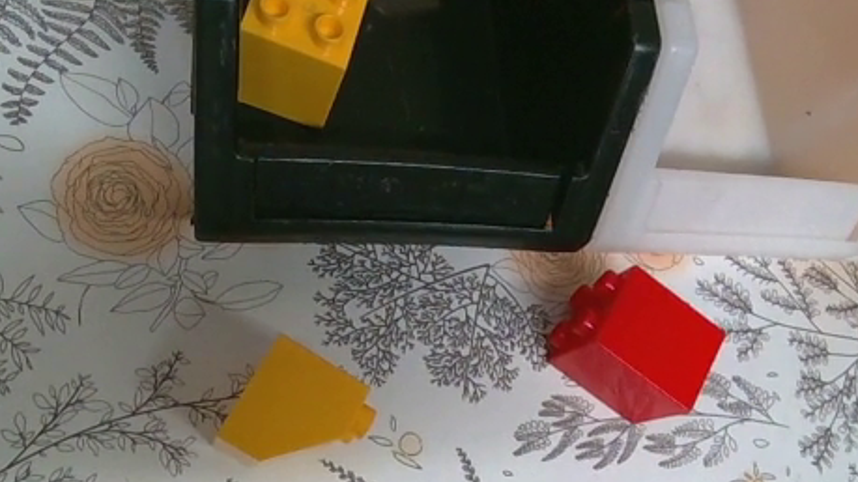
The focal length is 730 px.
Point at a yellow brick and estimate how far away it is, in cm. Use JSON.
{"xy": [294, 402], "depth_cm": 19.0}
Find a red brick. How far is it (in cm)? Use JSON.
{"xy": [638, 342], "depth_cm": 22.4}
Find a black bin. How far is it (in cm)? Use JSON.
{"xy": [415, 200], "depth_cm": 20.8}
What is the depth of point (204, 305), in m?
0.221
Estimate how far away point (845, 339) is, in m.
0.289
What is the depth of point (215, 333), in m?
0.220
